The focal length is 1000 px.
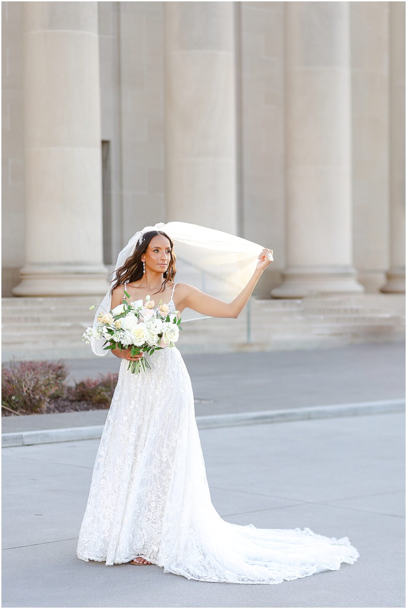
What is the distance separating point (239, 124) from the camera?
3666 centimetres

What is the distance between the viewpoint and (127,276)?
23.7 ft

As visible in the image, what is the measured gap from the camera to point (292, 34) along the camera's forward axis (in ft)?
104

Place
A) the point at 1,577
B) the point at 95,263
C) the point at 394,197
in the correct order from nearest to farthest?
the point at 1,577
the point at 95,263
the point at 394,197

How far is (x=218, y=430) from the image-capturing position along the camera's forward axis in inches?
526

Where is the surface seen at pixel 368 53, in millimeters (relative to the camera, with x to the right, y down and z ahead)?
(6396, -9720, 38719)

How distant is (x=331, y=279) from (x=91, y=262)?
898 centimetres

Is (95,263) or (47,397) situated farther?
(95,263)

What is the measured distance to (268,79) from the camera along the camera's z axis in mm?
37062

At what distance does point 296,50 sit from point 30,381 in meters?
20.0

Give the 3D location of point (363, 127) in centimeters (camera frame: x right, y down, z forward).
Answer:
(619, -686, 3881)

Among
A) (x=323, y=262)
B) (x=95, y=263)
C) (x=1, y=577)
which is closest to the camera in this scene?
(x=1, y=577)

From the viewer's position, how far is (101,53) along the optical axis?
33.5m

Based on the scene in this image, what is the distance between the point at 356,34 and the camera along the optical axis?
1508 inches

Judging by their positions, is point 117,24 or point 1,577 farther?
point 117,24

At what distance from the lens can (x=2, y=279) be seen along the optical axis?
30.5 m

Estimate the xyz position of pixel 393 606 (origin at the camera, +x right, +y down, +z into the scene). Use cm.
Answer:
(118, 187, 619)

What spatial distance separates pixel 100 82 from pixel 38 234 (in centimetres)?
950

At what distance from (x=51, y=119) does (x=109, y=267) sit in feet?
23.7

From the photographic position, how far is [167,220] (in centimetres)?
3222

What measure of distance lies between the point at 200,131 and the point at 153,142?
6.78 m

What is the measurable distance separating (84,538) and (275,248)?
3095 cm

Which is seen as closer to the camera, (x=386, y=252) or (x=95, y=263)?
(x=95, y=263)
